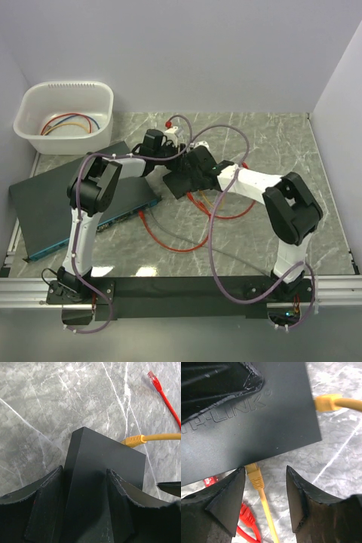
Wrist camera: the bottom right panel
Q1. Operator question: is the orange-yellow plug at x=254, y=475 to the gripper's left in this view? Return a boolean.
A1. True

